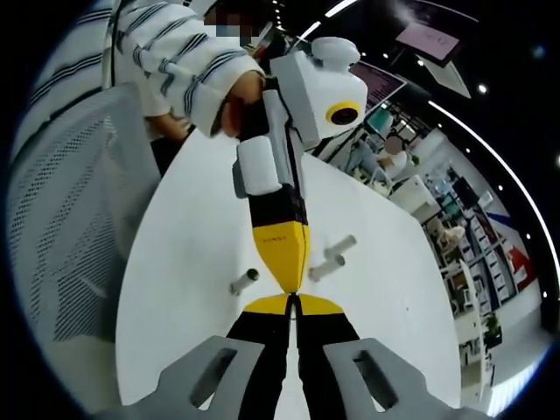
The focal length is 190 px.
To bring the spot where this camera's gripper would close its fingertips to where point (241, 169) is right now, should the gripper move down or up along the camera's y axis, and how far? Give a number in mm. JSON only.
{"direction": "up", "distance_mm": 87}

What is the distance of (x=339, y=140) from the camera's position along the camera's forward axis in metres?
1.875

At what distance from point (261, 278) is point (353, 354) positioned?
210mm

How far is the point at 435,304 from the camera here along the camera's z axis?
49.5 cm

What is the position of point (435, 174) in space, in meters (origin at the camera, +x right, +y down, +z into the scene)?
(4.105, -1.107, 3.928)

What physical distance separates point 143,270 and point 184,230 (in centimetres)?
8.1

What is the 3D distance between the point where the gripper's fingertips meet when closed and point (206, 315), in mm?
123

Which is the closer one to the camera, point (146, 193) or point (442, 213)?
point (146, 193)

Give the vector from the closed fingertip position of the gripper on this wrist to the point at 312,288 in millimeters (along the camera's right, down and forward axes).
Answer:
(34, 57, 153)

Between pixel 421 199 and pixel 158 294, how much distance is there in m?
3.691

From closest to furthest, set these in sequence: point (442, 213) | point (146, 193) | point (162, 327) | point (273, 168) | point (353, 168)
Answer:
point (273, 168)
point (162, 327)
point (146, 193)
point (353, 168)
point (442, 213)

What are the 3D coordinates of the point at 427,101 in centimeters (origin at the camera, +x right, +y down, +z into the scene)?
(129.9, -105.9, 112.5)

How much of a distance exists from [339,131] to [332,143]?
196.9 centimetres

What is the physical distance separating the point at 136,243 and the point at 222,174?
0.648ft

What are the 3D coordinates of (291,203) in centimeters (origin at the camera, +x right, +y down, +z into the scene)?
(0.2, -0.6, 10.1)

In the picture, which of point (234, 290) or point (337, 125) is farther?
point (234, 290)

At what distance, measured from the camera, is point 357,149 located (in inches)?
79.29

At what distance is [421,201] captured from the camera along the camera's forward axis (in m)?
2.799

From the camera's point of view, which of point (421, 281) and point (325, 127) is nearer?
point (325, 127)

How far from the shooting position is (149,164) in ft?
0.707

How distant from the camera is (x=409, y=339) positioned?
0.315 m

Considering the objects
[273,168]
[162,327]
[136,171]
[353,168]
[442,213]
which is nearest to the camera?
[273,168]

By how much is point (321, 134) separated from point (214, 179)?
0.221 metres

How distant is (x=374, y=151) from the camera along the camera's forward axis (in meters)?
2.286

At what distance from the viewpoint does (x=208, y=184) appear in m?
0.291

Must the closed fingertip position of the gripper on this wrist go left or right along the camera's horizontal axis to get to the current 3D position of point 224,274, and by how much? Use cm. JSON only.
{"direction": "left", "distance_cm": 8.6}

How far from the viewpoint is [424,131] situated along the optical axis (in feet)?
13.131
